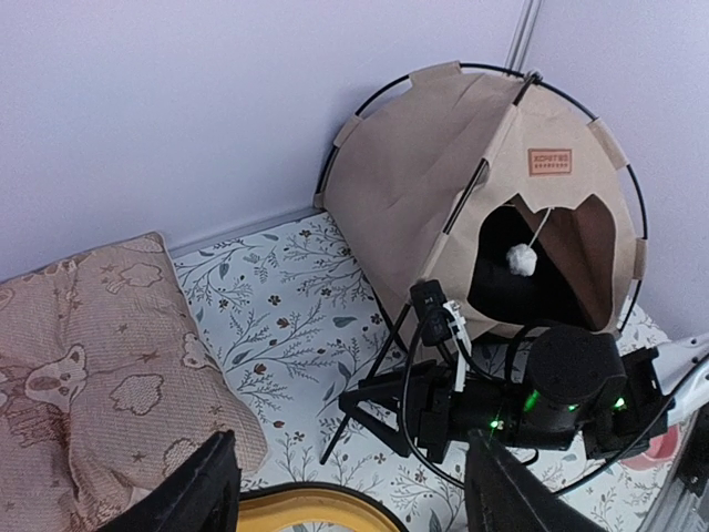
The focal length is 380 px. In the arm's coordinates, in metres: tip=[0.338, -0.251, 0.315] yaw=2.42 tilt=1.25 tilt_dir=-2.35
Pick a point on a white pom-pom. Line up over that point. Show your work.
White pom-pom: pixel (521, 255)
Going straight down, the gripper lands: below the picture
Gap right in the picture: about 0.255 m
Gap up in the picture: about 0.310 m
Picture right, in the arm's axes = (cos(yaw), sin(yaw)) = (cos(2.42), sin(2.42)) = (-0.751, 0.661)
Picture up, in the arm's axes = (-sin(yaw), cos(yaw)) = (-0.661, -0.751)
Move = gap right * picture right + gap up * picture up = 0.255 * (-0.751, 0.661) + 0.310 * (-0.661, -0.751) = (-0.396, -0.064) m
Goal = tip + move = (0.338, -0.251) + (-0.396, -0.064) = (-0.058, -0.315) m
Length of the move = sqrt((-0.396)^2 + (-0.064)^2) = 0.401 m
Lined up before moving (within 0.02 m)? 0.401 >= 0.02, so no
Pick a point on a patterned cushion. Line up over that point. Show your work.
Patterned cushion: pixel (114, 390)
Going straight down, the gripper lands: below the picture
Gap right in the picture: about -0.189 m
Gap up in the picture: about 0.091 m
Picture right, in the arm's axes = (cos(yaw), sin(yaw)) = (cos(2.42), sin(2.42)) = (-0.751, 0.661)
Picture up, in the arm's axes = (-sin(yaw), cos(yaw)) = (-0.661, -0.751)
Move = gap right * picture right + gap up * picture up = -0.189 * (-0.751, 0.661) + 0.091 * (-0.661, -0.751) = (0.082, -0.193) m
Goal = tip + move = (0.338, -0.251) + (0.082, -0.193) = (0.420, -0.444) m
Length of the move = sqrt(0.082^2 + (-0.193)^2) = 0.210 m
Lined up before moving (within 0.02 m)? 0.210 >= 0.02, so no
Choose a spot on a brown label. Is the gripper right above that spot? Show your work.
Brown label: pixel (547, 161)
Going straight down, the gripper lands: below the picture
Gap right in the picture: about 0.219 m
Gap up in the picture: about 0.303 m
Picture right, in the arm's axes = (cos(yaw), sin(yaw)) = (cos(2.42), sin(2.42)) = (-0.751, 0.661)
Picture up, in the arm's axes = (-sin(yaw), cos(yaw)) = (-0.661, -0.751)
Move = gap right * picture right + gap up * picture up = 0.219 * (-0.751, 0.661) + 0.303 * (-0.661, -0.751) = (-0.365, -0.083) m
Goal = tip + move = (0.338, -0.251) + (-0.365, -0.083) = (-0.027, -0.334) m
Length of the move = sqrt((-0.365)^2 + (-0.083)^2) = 0.374 m
Lined up (within 0.02 m)? 0.374 >= 0.02, so no
